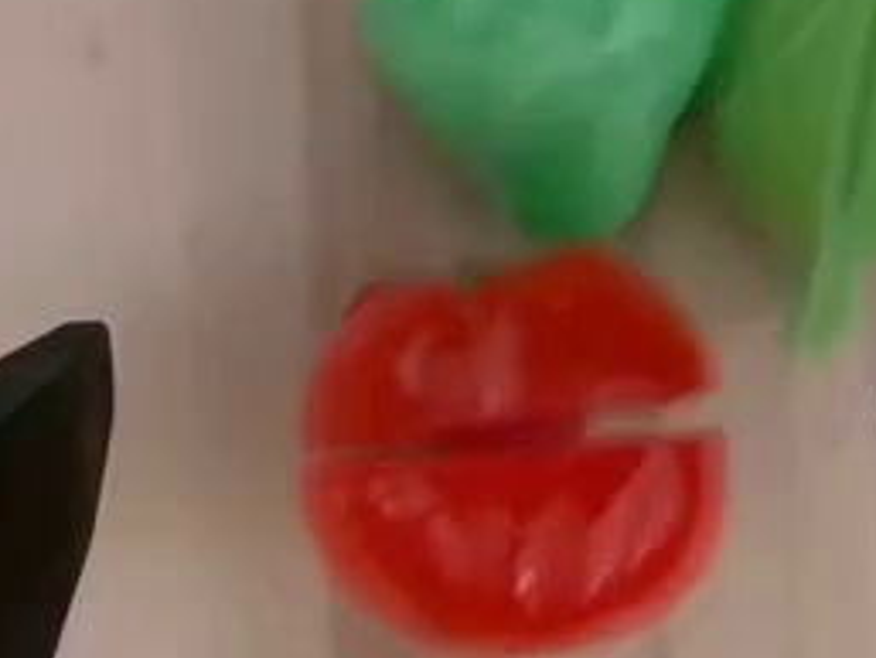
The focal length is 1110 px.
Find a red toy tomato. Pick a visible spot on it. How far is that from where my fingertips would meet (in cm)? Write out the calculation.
Where the fingertips would meet: at (491, 379), depth ≈ 10.9 cm
Red toy tomato: at (512, 536), depth ≈ 12.4 cm
Ahead = object depth - fingertip depth = 12.4 - 10.9 = 1.5 cm
Right of the fingertips ≈ 0.4 cm
Down from the fingertips ≈ 2.0 cm
Straight-line distance = √(ahead² + right² + down²) = √(1.5² + 0.4² + 2.0²) = 2.5 cm
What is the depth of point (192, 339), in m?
0.171
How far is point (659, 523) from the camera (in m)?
0.127
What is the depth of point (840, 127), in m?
0.142
